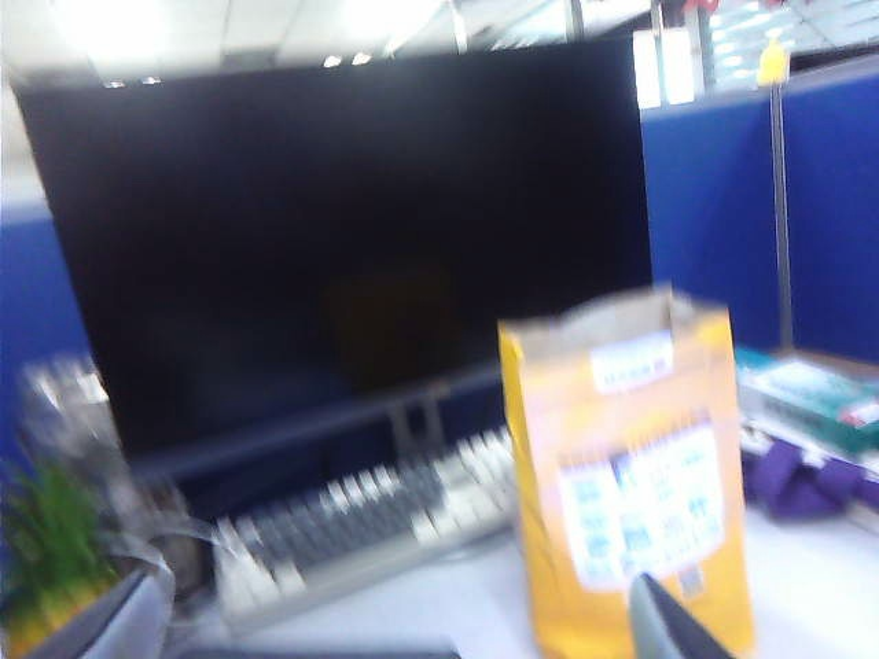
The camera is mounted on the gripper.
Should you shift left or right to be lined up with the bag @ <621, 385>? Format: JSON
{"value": "right"}
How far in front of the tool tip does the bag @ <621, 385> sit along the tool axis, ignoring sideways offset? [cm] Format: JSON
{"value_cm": 26.1}
